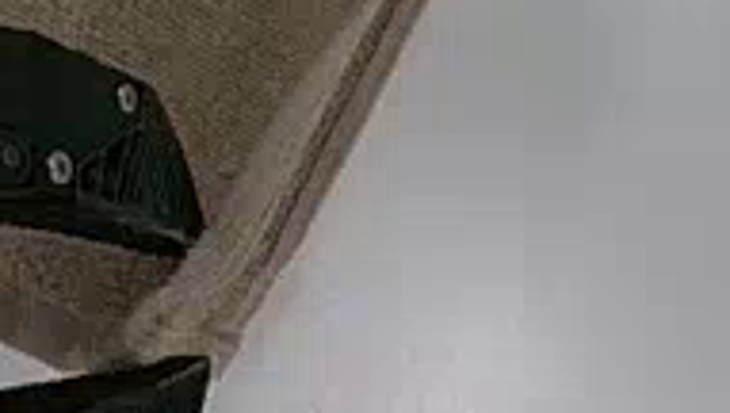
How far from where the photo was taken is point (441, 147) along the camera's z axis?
29.2 cm

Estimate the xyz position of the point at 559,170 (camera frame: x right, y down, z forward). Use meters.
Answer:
(0.074, -0.014, 0.312)

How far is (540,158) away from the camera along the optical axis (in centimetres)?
30.8

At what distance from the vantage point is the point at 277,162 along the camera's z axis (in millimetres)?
252

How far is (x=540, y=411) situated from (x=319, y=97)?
6.37 inches

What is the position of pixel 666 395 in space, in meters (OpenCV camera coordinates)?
(0.137, 0.085, 0.355)

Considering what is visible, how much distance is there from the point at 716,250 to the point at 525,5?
14.4cm

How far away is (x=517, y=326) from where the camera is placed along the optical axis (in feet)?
1.04

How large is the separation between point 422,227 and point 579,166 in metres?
0.07

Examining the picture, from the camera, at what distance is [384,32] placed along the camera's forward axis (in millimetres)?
269

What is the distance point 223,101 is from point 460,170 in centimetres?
8.6

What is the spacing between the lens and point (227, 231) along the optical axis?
244 millimetres

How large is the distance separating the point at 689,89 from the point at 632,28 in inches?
1.52

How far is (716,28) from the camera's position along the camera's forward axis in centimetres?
32.7

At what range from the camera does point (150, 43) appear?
0.25 metres

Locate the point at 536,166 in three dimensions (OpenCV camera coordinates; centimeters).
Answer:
(6.4, -1.5, 30.7)

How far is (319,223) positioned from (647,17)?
0.15 m

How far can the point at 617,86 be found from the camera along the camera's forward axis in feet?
1.03
